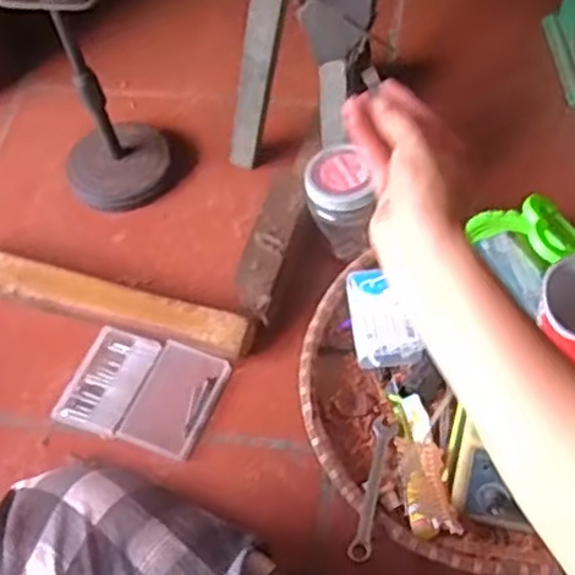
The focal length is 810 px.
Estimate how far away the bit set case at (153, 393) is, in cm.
70.3
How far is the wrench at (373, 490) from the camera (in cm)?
64.4
